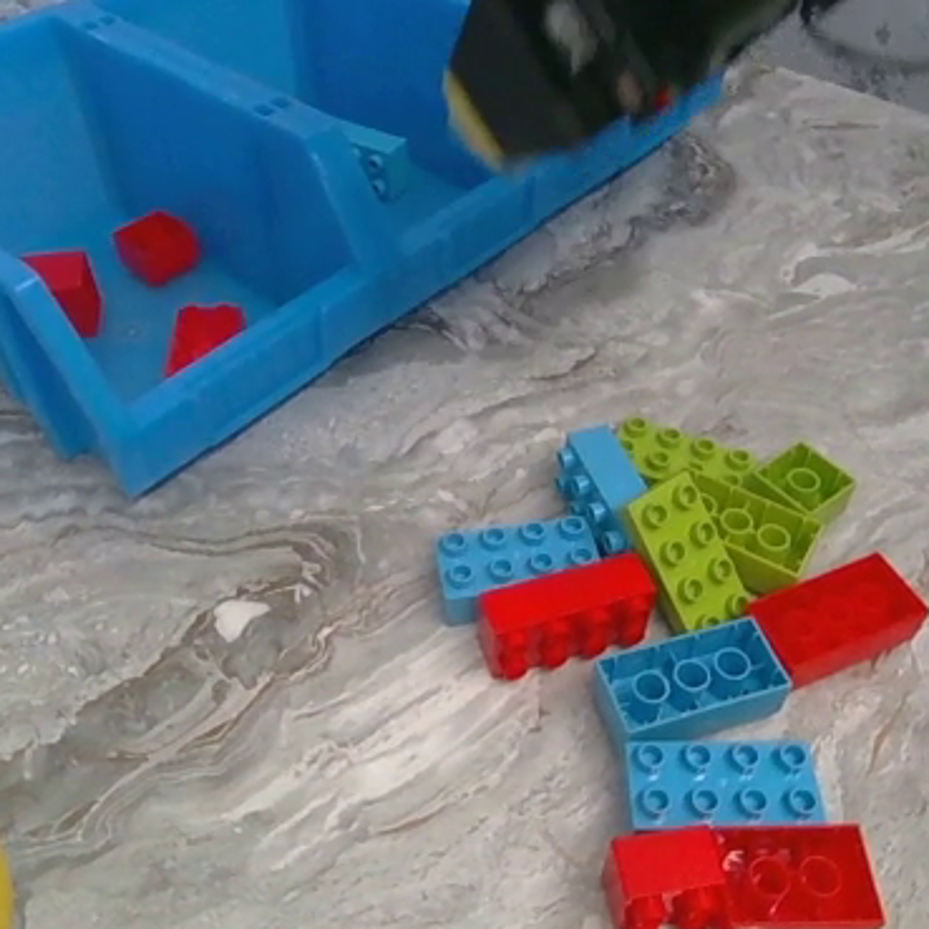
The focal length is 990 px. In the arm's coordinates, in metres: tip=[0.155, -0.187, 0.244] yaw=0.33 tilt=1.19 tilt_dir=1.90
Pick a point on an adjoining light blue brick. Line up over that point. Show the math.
Adjoining light blue brick: pixel (482, 560)
Spot straight below the gripper: below the picture
Error right in the picture ~ -0.005 m
Error up in the picture ~ 0.209 m
Picture right, in the arm's axes = (cos(yaw), sin(yaw)) = (cos(0.33), sin(0.33)) = (0.946, 0.324)
Picture up, in the arm's axes = (-sin(yaw), cos(yaw)) = (-0.324, 0.946)
Move = error right * picture right + error up * picture up = -0.005 * (0.946, 0.324) + 0.209 * (-0.324, 0.946) = (-0.072, 0.196) m
Target = tip + move = (0.155, -0.187) + (-0.072, 0.196) = (0.083, 0.009) m
Length of the move = sqrt((-0.072)**2 + 0.196**2) = 0.209 m
Lined up before the move (within 0.02 m)? 0.209 >= 0.02, so no
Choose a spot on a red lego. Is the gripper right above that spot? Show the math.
Red lego: pixel (857, 610)
Spot straight below the gripper: below the picture
Error right in the picture ~ 0.137 m
Error up in the picture ~ 0.185 m
Picture right, in the arm's axes = (cos(yaw), sin(yaw)) = (cos(0.33), sin(0.33)) = (0.946, 0.324)
Picture up, in the arm's axes = (-sin(yaw), cos(yaw)) = (-0.324, 0.946)
Move = error right * picture right + error up * picture up = 0.137 * (0.946, 0.324) + 0.185 * (-0.324, 0.946) = (0.070, 0.219) m
Target = tip + move = (0.155, -0.187) + (0.070, 0.219) = (0.225, 0.032) m
Length of the move = sqrt(0.070**2 + 0.219**2) = 0.230 m
Lined up (within 0.02 m)? 0.230 >= 0.02, so no
